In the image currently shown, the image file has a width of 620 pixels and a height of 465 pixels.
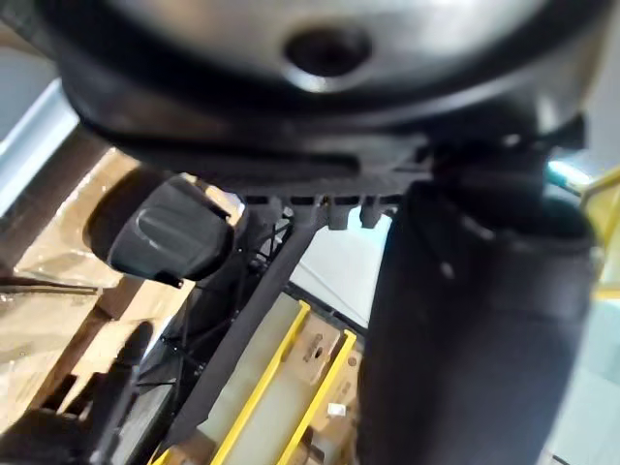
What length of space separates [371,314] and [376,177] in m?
0.031

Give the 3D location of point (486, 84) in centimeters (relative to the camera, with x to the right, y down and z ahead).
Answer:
(2.5, -2.5, 4.5)

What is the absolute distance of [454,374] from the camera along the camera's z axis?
46mm

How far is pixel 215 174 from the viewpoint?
0.064 meters

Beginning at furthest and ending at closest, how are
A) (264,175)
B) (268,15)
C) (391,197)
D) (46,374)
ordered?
(46,374) → (391,197) → (264,175) → (268,15)

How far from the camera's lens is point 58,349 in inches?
15.73

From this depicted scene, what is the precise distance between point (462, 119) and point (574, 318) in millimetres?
34

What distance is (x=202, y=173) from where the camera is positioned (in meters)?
0.063

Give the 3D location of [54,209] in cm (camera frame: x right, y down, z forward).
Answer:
(-25.4, -3.6, 27.4)

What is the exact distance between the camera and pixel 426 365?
0.163ft

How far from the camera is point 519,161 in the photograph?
0.051m

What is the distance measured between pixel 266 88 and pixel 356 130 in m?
0.016

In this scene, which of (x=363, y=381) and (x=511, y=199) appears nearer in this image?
(x=511, y=199)

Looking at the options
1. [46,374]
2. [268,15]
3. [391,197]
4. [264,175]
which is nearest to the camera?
[268,15]

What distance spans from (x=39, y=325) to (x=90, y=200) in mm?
188

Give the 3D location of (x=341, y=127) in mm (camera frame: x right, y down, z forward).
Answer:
(3, -20, 49)

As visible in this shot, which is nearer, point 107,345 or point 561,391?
point 561,391

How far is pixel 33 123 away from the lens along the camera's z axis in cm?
23.8

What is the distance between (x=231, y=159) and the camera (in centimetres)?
5.8

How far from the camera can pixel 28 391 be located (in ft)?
1.297

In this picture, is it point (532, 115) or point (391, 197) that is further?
point (391, 197)
